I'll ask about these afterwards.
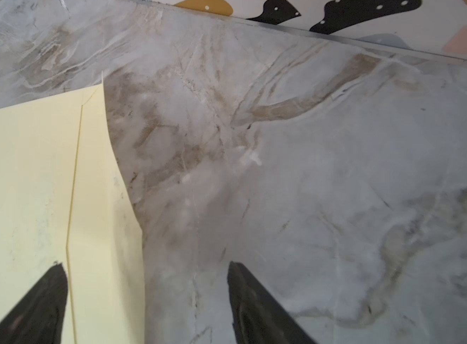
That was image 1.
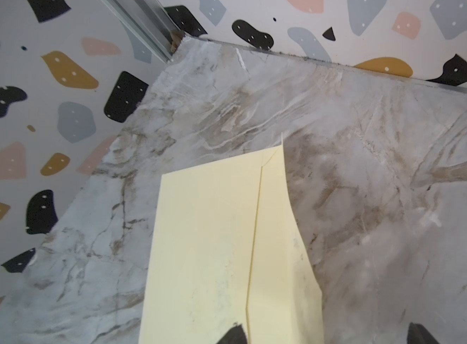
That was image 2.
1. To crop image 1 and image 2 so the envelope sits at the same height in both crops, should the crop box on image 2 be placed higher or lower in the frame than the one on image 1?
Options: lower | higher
lower
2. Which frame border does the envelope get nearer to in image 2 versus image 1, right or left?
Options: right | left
right
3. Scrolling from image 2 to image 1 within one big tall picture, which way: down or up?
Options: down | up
down
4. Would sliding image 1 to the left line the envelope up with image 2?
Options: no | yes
no
